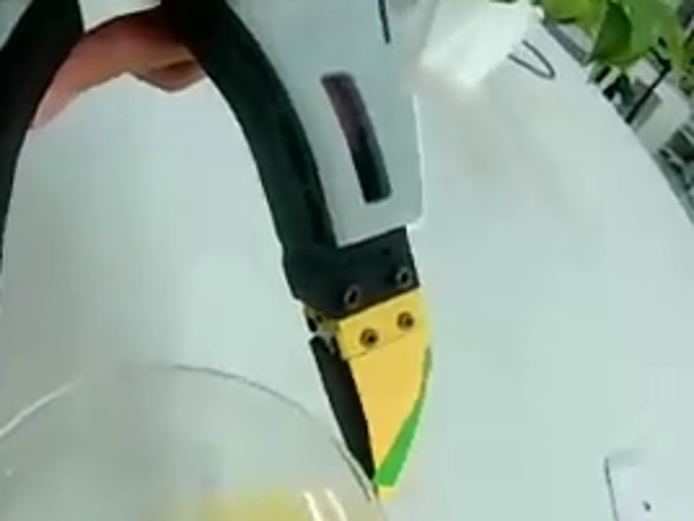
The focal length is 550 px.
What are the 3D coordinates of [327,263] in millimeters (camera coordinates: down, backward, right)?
(1, -114, -4)

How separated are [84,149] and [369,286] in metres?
0.196

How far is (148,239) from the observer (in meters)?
0.231

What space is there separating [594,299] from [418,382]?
1.171 feet

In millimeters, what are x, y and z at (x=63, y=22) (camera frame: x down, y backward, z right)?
(-52, -95, -54)

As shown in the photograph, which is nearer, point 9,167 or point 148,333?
point 9,167

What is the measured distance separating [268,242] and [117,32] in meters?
0.157

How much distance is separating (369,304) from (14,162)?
0.082 m

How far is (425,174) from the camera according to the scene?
39.2 centimetres

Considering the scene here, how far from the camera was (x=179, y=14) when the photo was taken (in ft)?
0.362

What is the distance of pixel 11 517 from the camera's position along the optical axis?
0.358 feet

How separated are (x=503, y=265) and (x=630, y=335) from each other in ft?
0.533

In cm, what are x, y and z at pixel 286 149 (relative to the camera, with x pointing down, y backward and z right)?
(-2.3, -11.0, -1.1)

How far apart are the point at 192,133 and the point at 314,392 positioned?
161 mm

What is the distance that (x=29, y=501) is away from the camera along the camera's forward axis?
0.114 meters

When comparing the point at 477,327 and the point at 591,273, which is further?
the point at 591,273

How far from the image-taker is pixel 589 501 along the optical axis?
0.280 meters

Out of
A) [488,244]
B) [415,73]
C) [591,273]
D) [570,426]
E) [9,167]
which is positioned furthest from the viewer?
[415,73]

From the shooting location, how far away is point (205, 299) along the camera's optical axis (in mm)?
226

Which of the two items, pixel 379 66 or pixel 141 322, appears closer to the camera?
pixel 379 66

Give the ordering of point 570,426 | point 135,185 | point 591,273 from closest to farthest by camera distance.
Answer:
point 135,185 → point 570,426 → point 591,273

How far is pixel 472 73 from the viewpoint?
1.855 ft

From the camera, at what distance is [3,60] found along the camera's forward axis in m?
0.084
